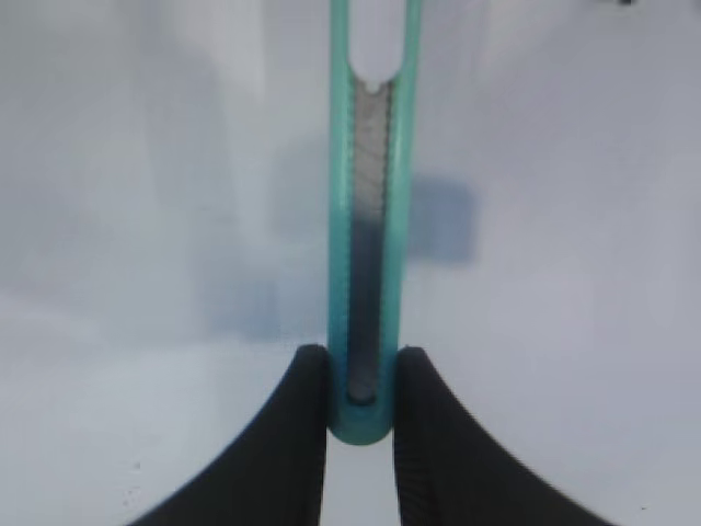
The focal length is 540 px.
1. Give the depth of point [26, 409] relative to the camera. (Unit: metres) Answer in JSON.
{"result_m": 0.153}
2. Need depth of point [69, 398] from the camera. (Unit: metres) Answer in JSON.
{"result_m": 0.153}
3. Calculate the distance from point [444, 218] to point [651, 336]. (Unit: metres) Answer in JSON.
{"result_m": 0.072}
